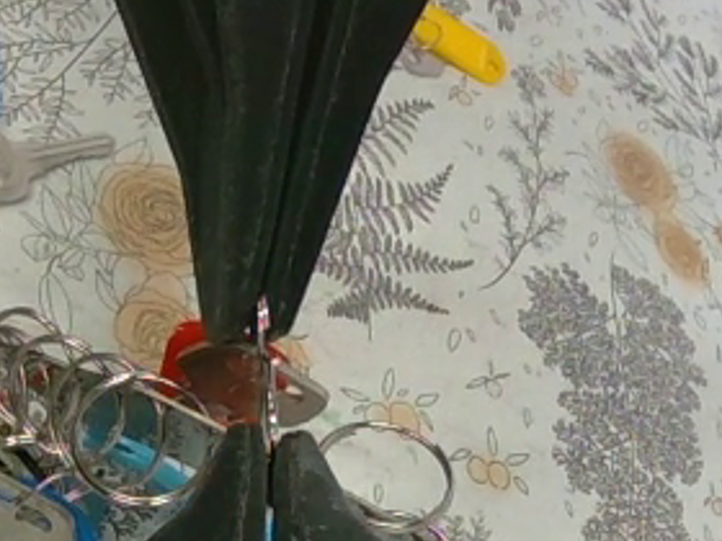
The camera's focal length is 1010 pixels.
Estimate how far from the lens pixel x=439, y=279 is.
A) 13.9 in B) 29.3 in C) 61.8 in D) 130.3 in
A) 13.9 in
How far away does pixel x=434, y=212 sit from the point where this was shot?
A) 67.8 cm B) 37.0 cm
B) 37.0 cm
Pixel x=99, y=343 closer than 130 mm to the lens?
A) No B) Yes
A) No
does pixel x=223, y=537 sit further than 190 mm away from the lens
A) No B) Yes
A) No
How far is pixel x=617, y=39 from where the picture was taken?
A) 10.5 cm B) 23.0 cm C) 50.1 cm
C) 50.1 cm
